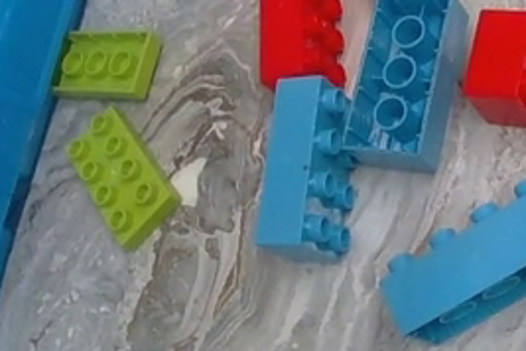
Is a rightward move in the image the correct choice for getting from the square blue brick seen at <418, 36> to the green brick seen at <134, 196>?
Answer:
no
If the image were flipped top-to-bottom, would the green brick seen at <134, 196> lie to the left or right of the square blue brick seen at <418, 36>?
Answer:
left
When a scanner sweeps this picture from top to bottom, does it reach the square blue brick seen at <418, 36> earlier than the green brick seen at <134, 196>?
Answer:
yes
